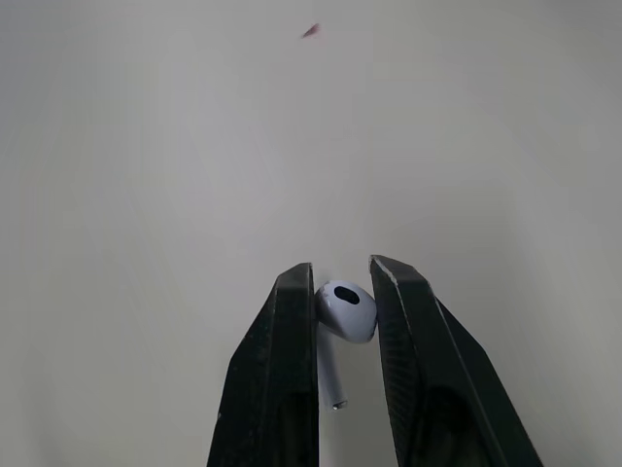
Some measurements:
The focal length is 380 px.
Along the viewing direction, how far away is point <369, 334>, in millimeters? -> ~87 millimeters
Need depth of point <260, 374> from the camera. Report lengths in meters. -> ~0.063 meters
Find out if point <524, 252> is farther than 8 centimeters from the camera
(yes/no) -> yes
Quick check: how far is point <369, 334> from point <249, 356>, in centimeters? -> ~3.2 centimeters
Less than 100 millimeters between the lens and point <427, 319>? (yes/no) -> yes
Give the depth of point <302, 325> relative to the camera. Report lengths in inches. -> ~2.8 inches
